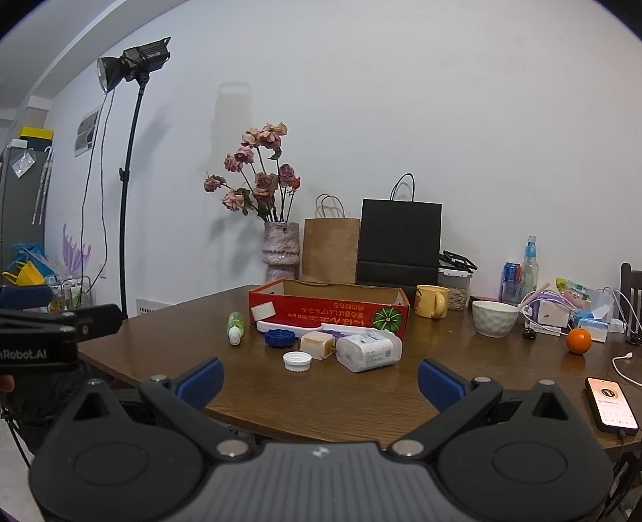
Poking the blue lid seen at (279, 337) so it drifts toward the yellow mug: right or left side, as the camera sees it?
left
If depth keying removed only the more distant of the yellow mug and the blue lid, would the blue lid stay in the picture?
yes
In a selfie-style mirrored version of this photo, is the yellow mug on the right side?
no
